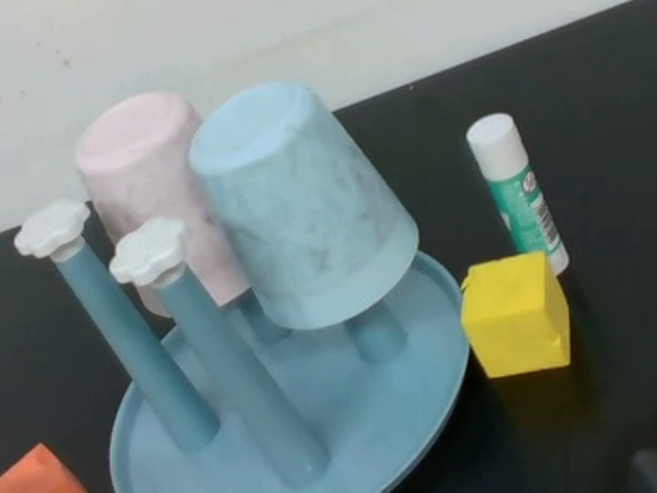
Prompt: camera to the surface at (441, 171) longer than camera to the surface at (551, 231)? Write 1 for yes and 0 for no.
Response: 1

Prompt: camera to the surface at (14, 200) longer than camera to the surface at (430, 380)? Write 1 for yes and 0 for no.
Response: 1

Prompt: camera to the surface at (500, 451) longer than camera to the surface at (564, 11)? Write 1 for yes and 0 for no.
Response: 0

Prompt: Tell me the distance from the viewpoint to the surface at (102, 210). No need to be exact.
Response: Around 381 millimetres.

